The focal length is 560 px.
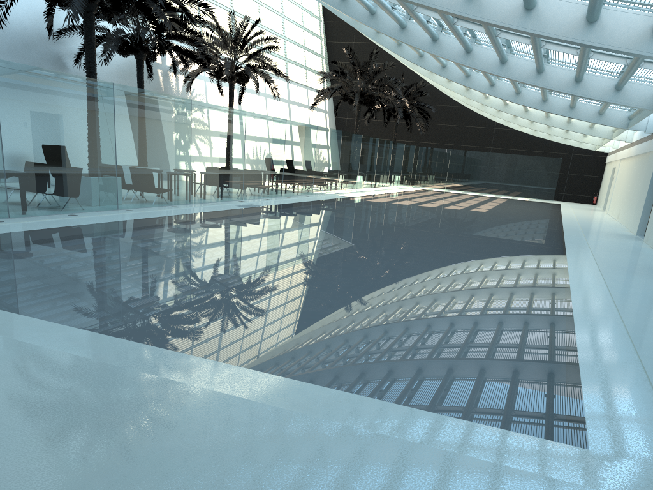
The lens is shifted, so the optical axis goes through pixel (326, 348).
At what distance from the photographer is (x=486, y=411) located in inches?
158

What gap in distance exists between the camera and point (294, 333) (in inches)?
211

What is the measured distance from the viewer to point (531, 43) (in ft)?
36.7

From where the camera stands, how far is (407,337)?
219 inches

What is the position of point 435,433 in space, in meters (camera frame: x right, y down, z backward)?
(0.70, 0.55, -3.58)

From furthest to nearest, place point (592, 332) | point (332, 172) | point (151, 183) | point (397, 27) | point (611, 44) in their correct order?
point (332, 172), point (397, 27), point (151, 183), point (611, 44), point (592, 332)

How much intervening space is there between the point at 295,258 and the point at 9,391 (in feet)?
19.9

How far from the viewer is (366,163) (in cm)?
2842

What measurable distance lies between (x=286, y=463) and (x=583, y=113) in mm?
20491

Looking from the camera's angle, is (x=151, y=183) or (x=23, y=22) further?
(x=23, y=22)

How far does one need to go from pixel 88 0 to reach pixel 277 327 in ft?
34.3

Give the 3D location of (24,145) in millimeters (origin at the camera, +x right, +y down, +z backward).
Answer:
(-5521, -3705, -10167)

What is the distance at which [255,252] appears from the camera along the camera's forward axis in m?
9.33

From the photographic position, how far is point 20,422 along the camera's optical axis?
321cm

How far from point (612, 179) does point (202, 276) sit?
3006 centimetres

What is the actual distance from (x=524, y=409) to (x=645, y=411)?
3.15 ft

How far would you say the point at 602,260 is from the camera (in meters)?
11.7

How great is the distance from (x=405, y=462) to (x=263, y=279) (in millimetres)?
4740

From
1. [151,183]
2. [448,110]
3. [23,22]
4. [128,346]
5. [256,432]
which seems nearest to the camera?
[256,432]

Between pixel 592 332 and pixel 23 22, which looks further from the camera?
pixel 23 22

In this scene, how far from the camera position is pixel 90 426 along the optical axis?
3230mm

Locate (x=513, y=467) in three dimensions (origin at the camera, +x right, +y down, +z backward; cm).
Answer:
(109, 69, -324)
